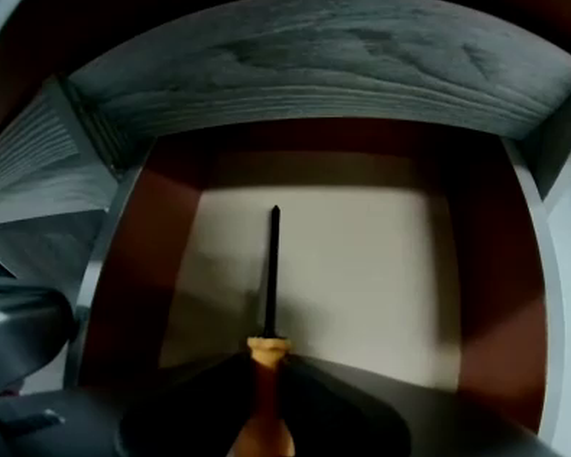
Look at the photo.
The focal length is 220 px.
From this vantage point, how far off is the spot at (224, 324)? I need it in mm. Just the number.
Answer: 111
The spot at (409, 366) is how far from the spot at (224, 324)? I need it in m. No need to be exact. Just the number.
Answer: 0.10
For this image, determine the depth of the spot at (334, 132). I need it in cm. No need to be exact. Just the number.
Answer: 14
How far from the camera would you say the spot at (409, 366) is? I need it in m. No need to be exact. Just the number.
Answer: 0.09
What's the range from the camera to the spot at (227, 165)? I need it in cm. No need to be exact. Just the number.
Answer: 16
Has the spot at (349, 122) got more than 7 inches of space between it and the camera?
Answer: No
